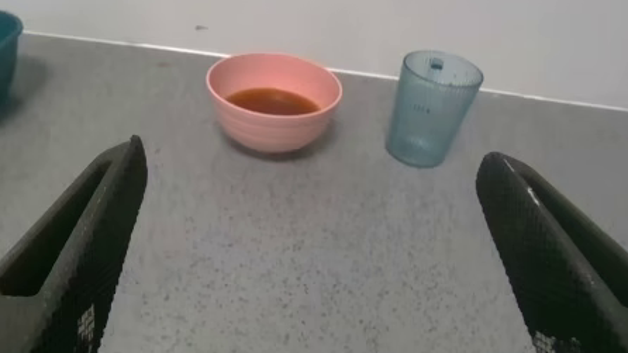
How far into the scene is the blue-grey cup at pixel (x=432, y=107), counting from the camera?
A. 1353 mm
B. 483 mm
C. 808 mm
B
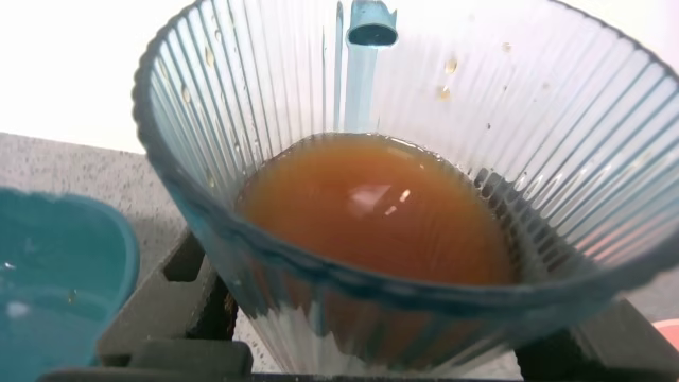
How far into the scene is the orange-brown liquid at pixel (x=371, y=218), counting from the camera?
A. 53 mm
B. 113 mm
B
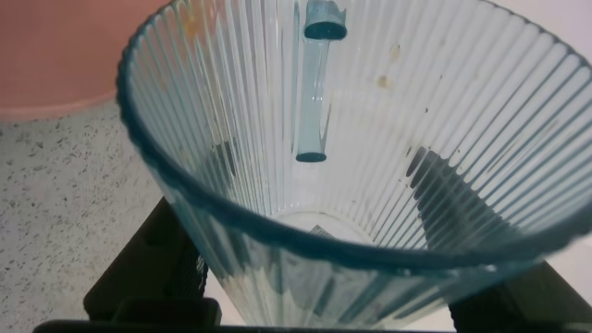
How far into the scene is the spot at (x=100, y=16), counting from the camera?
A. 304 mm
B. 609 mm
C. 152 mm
C
